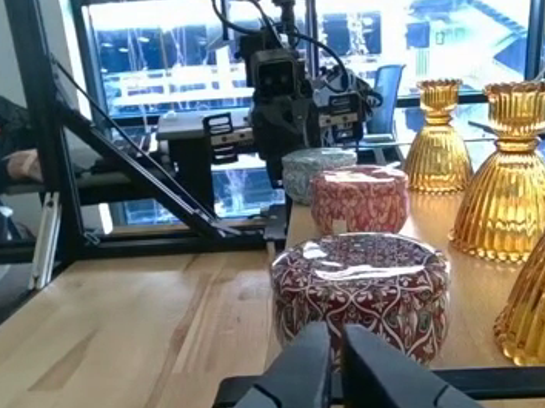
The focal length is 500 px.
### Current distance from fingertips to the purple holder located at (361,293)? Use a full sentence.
The purple holder is located 4.3 centimetres from the end effector's fingertips.

